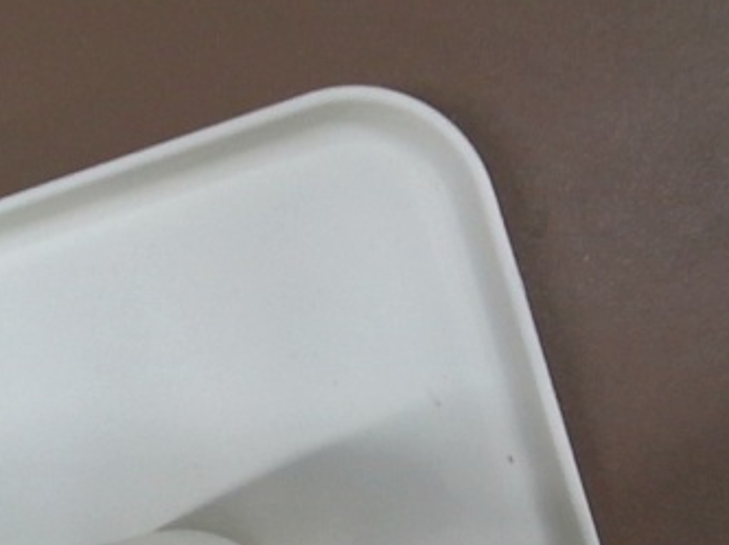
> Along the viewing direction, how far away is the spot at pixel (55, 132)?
8.5 inches from the camera.
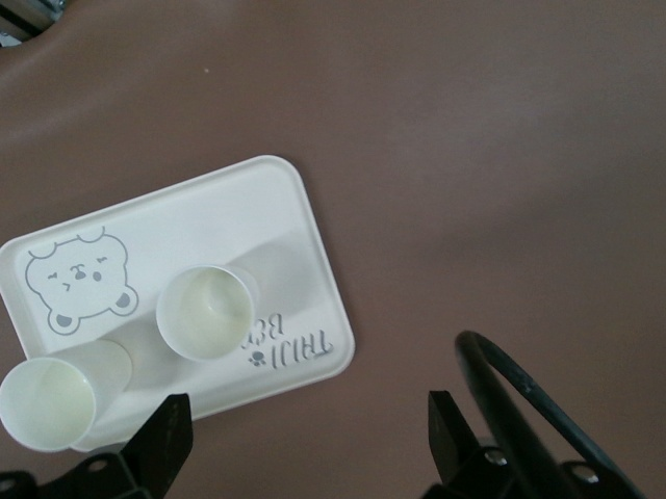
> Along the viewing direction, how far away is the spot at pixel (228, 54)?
14.9 inches from the camera.
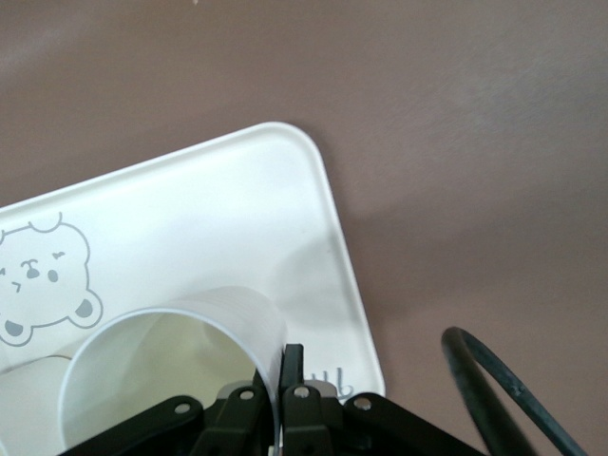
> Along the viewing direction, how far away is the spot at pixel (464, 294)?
9.8 inches from the camera.
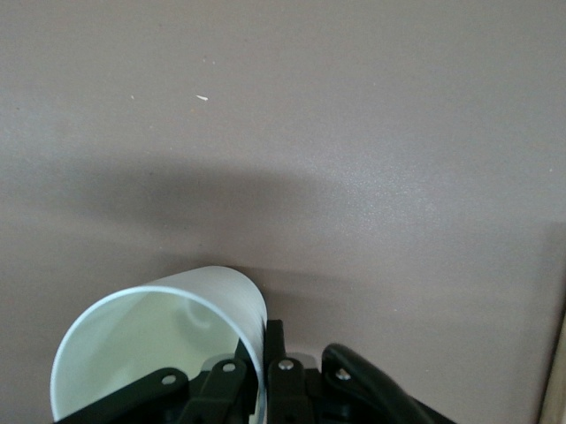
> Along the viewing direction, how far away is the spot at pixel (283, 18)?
7.4 inches from the camera.
